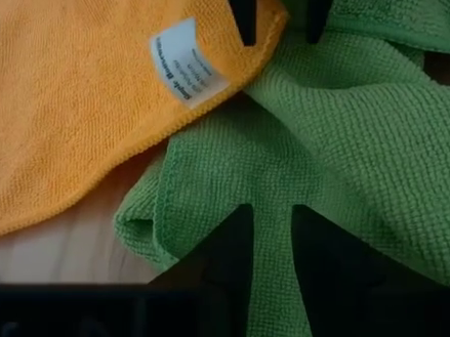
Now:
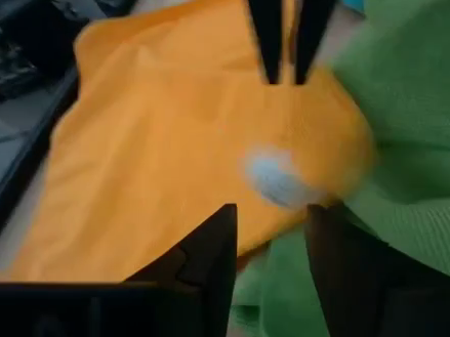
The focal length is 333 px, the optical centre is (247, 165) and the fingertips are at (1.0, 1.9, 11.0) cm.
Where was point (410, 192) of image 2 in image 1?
[322, 82]
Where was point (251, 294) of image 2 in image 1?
[142, 206]
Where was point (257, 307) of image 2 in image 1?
[151, 221]
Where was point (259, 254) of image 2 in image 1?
[156, 163]
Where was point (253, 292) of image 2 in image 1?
[145, 204]
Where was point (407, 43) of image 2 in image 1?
out of view
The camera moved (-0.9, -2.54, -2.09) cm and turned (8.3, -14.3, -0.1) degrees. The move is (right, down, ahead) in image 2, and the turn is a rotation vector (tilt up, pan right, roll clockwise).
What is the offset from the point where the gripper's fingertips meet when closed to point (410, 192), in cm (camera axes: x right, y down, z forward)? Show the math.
Same point in image 1: (322, 82)
Lens distortion: small
With the camera's turn undone = (322, 82) rotated by (-8.3, 14.3, 0.1) degrees = (413, 127)
Parallax in y = 127 - 192 = -65 px
Pixels from centre = 127 - 165 = -38 px
Depth = (focal length * move down - pixels from centre * move ahead) / parallax = (333 * (-2.54) - (-38) * (-2.09)) / (-65) = (-845.82 - 79.42) / (-65) = -925.24 / (-65) = 14.2 cm
Right of the camera = (x - centre x) * depth / focal length = (410 - 247) * 14.2 / 333 = 7.0 cm
Down from the camera = (y - centre y) * depth / focal length = (192 - 165) * 14.2 / 333 = 1.2 cm
Offset = (right, down, depth) - fingertips = (7.0, 1.2, 14.2) - (1.0, 1.9, 11.0) = (6.0, -0.7, 3.2) cm
Would closing now pinch that exact spot? no
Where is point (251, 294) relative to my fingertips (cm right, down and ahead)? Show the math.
Same point in image 1: (142, 206)
Lens distortion: small
With the camera's turn undone = (142, 206) rotated by (-8.3, 14.3, 0.1) degrees = (227, 253)
Parallax in y = 253 - 294 = -41 px
Pixels from centre = 253 - 165 = 88 px
Depth = (focal length * move down - pixels from centre * move ahead) / parallax = (333 * (-2.54) - 88 * (-2.09)) / (-41) = (-845.82 - (-183.92)) / (-41) = -661.9 / (-41) = 16.1 cm
Right of the camera = (x - centre x) * depth / focal length = (251 - 247) * 16.1 / 333 = 0.2 cm
Down from the camera = (y - centre y) * depth / focal length = (294 - 165) * 16.1 / 333 = 6.2 cm
Offset = (right, down, depth) - fingertips = (0.2, 6.2, 16.1) - (1.0, 1.9, 11.0) = (-0.8, 4.3, 5.1) cm
Would closing now pinch that exact spot? no
